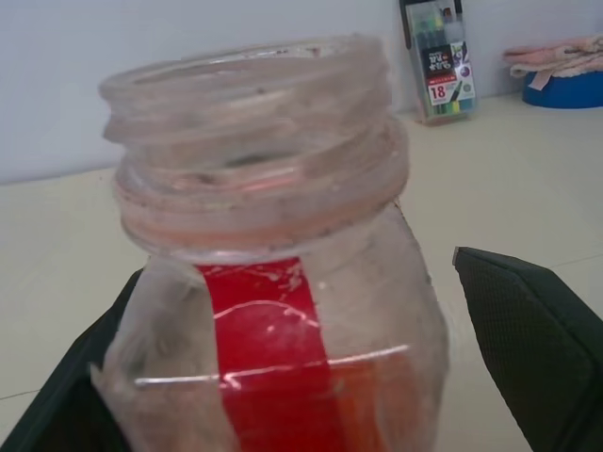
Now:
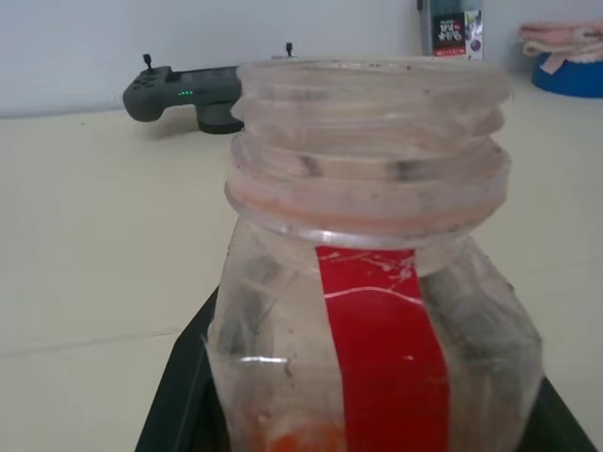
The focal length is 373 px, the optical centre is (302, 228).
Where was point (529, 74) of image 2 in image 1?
[520, 94]
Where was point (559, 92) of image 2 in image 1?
[551, 106]
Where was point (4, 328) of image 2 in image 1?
[48, 364]
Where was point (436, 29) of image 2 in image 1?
[426, 61]
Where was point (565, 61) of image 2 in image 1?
[551, 77]
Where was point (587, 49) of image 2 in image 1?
[570, 64]
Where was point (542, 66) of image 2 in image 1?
[530, 84]
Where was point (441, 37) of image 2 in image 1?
[432, 67]
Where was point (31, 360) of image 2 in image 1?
hidden
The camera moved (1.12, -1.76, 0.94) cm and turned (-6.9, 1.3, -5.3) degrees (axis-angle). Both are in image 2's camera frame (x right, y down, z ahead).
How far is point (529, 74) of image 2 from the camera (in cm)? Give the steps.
Same point in image 1: (520, 94)
Lens distortion: small
With the camera's turn undone = (520, 94) rotated by (6.9, -1.3, 5.3) degrees = (533, 65)
Disparity in y = 65 - 74 = -9 px, too small to triangulate
Depth: about 55.2 cm
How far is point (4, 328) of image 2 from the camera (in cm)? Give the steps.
Same point in image 1: (48, 364)
Lens distortion: small
With the camera's turn undone = (48, 364) rotated by (6.9, -1.3, 5.3) degrees = (35, 293)
Disparity in y = 293 - 328 = -35 px
Pixels from centre = 293 - 228 = 65 px
Depth = (focal length * move down - pixels from centre * move ahead) / disparity = (373 * (-1.76) - 65 * 0.94) / (-35) = (-656.48 - 61.1) / (-35) = -717.58 / (-35) = 20.5 cm
